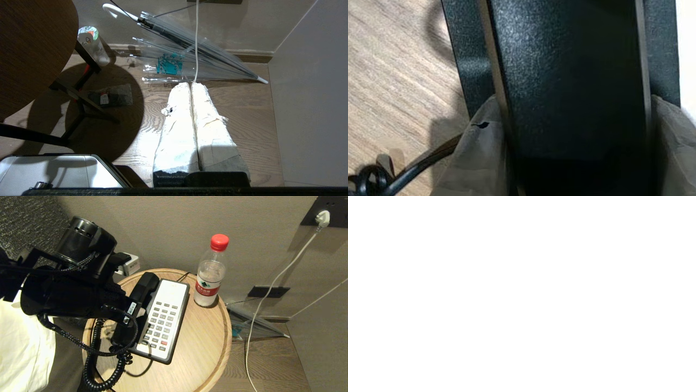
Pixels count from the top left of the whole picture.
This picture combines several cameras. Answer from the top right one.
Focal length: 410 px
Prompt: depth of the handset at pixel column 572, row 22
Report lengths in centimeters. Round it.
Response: Looks like 10 centimeters.

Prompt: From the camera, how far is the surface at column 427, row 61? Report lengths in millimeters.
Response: Close to 171 millimeters.

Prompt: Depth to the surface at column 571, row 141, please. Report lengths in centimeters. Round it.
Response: I'd estimate 11 centimeters.

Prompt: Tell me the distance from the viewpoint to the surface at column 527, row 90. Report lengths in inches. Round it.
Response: It's roughly 4 inches from the lens.

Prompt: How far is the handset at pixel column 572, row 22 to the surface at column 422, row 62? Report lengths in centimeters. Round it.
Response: They're about 9 centimeters apart.

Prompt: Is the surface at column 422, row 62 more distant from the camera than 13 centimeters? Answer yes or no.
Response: yes

